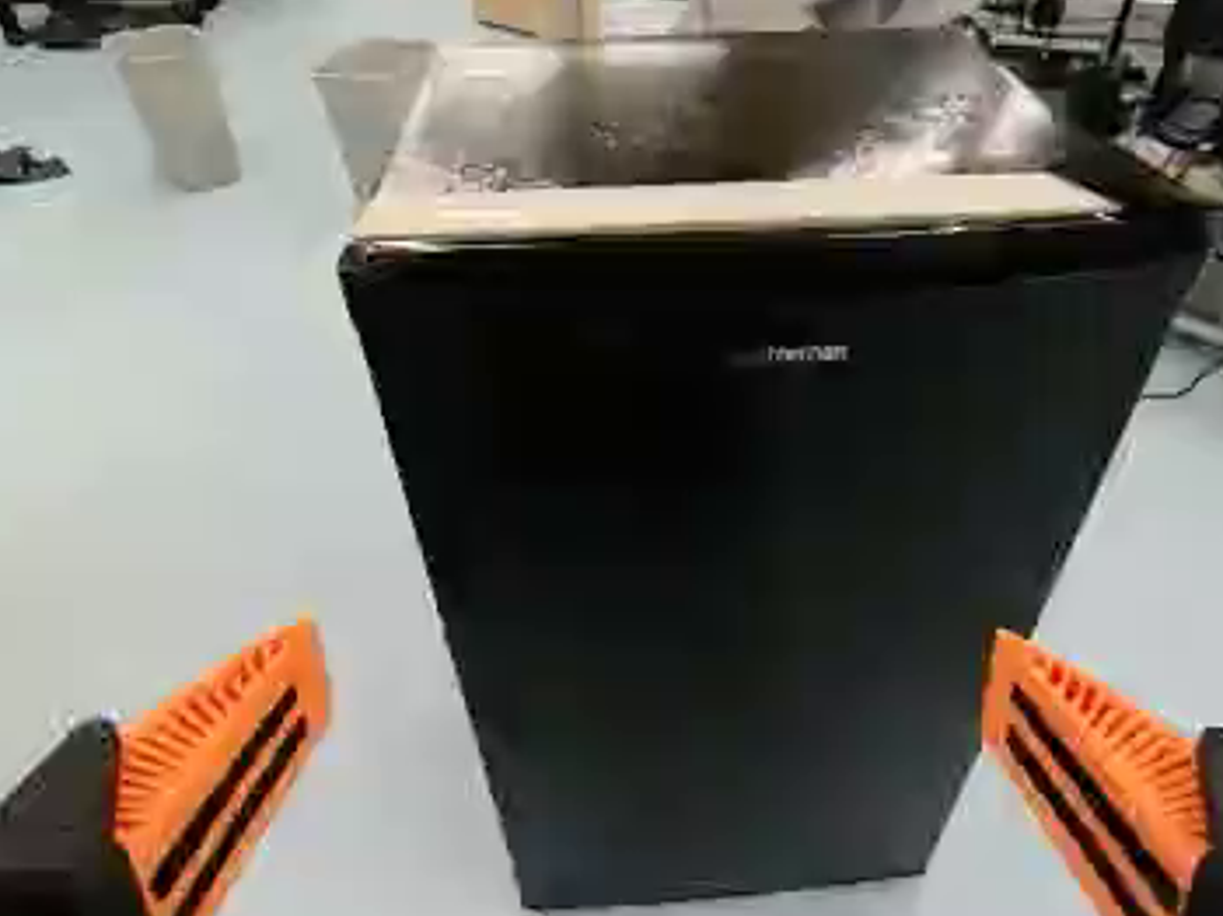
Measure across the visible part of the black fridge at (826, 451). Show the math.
Actual size ≈ 46.3 cm
Endpoints: (402, 485), (1123, 428)
Size in pixels = √((1123 − 402)² + (485 − 428)²) = 723 px
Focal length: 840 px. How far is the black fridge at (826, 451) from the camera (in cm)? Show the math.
Distance = focal length × actual size / size in pixels = 840 × 46.3 / 723 = 53.8 cm
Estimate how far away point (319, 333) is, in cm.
185.1
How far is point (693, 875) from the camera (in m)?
0.921
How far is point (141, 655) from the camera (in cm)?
121.3
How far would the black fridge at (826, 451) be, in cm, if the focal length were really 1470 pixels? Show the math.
Distance = focal length × actual size / size in pixels = 1470 × 46.3 / 723 = 94.1 cm
